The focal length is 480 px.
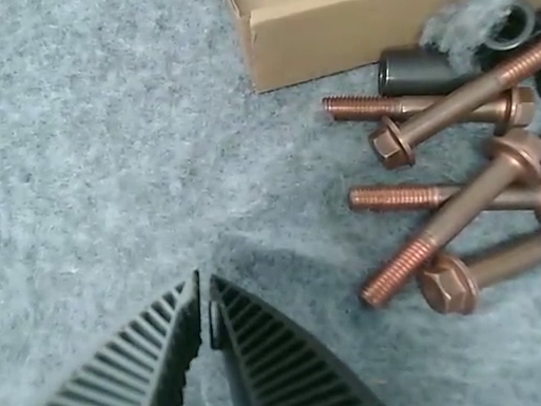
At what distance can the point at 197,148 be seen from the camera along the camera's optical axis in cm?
18.3

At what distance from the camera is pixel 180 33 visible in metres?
0.209

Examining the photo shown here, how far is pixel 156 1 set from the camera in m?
0.217

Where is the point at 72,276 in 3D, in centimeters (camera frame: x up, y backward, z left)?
(-2.6, -16.4, 7.0)

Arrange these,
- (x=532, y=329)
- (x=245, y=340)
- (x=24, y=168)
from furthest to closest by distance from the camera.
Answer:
(x=24, y=168) > (x=532, y=329) > (x=245, y=340)

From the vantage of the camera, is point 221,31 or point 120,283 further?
point 221,31

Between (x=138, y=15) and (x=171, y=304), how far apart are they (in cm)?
15.4

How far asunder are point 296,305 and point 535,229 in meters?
0.084

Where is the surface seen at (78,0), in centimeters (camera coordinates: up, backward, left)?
(9.3, -22.1, 8.9)

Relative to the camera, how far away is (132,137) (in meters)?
0.187

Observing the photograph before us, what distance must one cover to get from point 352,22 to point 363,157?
0.047 m

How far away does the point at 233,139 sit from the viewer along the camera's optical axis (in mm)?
184

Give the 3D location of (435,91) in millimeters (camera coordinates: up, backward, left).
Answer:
(41, -181, -61)

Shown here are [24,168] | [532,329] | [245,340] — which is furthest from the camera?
[24,168]

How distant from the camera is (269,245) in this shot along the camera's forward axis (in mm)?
165

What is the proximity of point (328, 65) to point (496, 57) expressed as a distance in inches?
2.29

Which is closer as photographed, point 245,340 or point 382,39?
point 245,340

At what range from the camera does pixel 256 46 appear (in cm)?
16.8

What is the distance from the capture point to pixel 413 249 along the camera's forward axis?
153 millimetres

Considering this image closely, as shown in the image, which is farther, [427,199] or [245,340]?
[427,199]

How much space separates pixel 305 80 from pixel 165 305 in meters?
0.117

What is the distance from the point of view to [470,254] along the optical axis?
16.2 centimetres

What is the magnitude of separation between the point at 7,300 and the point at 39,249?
0.066ft
